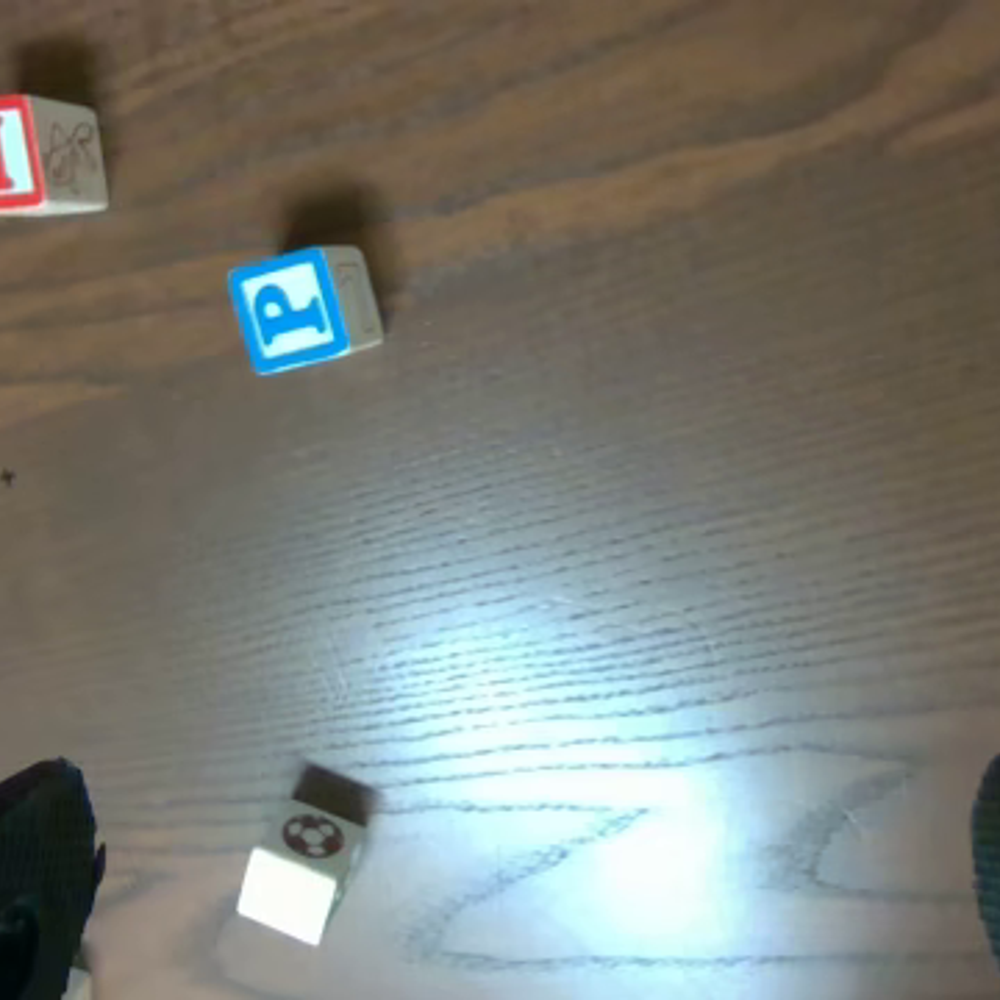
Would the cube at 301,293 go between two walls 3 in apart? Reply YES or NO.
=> YES
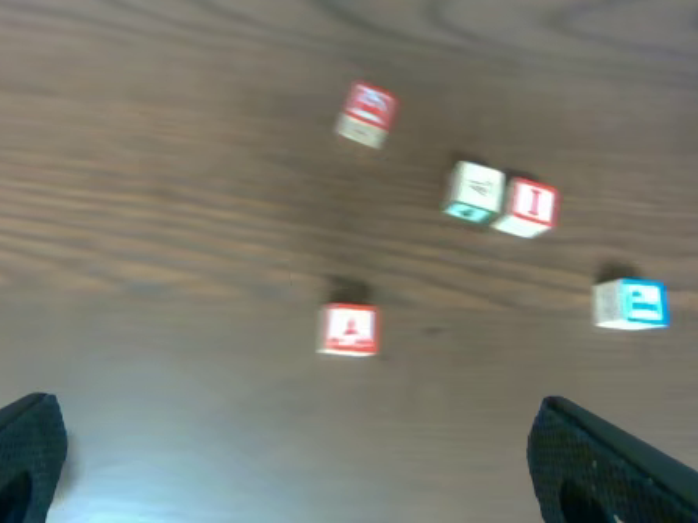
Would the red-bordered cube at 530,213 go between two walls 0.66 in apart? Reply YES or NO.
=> NO
